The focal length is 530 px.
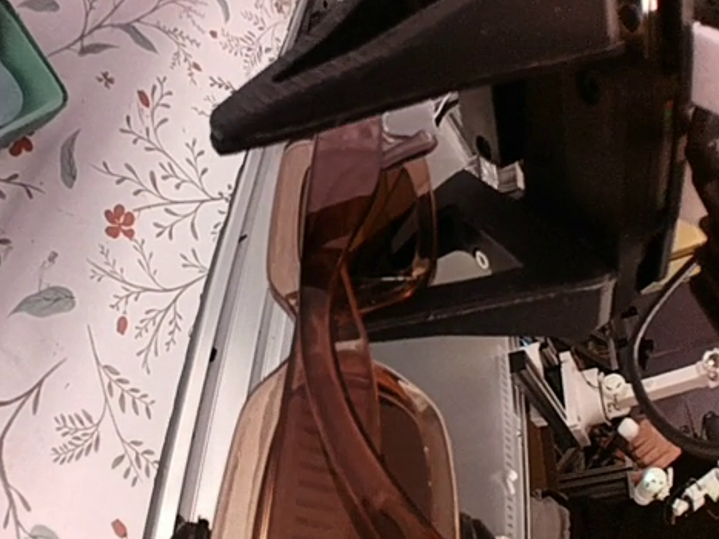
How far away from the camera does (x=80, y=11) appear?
23.2 centimetres

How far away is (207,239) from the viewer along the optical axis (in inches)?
10.78

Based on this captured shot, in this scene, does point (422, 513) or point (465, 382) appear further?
point (465, 382)

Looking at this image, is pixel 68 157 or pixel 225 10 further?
pixel 225 10

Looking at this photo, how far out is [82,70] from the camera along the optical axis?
226 millimetres

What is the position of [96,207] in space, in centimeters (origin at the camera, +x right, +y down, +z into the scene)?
(-11.9, -2.9, 21.6)

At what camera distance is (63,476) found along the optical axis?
16.5 centimetres

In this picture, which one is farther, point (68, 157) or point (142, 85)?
point (142, 85)

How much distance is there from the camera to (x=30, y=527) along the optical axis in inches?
5.75

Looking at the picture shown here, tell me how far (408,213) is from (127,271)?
5.75 inches

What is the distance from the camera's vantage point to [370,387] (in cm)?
10.2

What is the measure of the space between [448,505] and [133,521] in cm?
15.8

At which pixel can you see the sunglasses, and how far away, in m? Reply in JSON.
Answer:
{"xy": [348, 441], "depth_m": 0.092}

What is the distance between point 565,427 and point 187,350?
818mm

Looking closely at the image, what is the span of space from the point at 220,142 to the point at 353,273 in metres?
0.048

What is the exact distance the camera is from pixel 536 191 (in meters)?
0.140

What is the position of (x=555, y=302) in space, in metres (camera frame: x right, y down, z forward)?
(0.048, 0.008, 0.123)

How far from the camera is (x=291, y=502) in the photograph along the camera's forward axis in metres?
0.082
